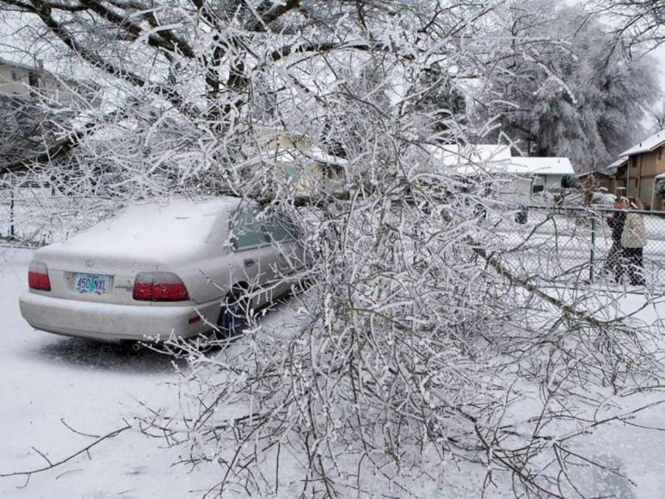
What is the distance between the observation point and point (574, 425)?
12.5ft

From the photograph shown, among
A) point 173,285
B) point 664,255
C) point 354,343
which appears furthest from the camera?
point 664,255

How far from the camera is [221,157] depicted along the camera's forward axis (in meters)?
3.57

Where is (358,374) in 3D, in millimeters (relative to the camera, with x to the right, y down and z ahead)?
(127, 616, 2775)

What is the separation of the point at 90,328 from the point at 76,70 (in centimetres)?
527

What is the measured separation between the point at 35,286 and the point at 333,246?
9.92 ft

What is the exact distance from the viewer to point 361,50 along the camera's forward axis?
4.27 metres

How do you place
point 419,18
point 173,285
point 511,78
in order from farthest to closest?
point 419,18, point 511,78, point 173,285

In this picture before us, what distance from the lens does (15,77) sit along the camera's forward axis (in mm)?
9312

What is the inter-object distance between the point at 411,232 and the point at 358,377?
92 cm

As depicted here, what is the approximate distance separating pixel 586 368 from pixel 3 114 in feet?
28.0

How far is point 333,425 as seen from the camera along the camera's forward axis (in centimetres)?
261

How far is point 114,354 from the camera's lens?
5117mm

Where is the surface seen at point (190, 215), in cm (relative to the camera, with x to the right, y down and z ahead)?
(-131, -31, 521)

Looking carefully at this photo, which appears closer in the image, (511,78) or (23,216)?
(511,78)

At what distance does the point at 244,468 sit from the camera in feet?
9.68

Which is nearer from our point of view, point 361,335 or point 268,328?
point 361,335

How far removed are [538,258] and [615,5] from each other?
746 cm

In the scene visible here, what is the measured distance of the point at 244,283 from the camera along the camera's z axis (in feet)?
17.9

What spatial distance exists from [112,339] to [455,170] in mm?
3009

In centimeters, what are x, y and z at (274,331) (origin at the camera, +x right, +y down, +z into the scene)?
(-44, 63, 429)

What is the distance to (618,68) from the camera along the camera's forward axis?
3606cm

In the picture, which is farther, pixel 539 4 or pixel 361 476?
pixel 539 4
